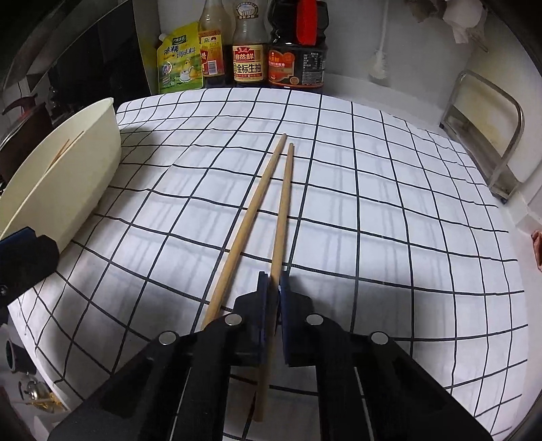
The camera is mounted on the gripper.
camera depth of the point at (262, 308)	0.087 metres
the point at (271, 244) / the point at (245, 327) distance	0.075 metres
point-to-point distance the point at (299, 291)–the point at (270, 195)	0.082 metres
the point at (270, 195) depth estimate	0.169 metres
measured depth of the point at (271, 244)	0.144 metres
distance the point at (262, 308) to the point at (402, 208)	0.157 metres
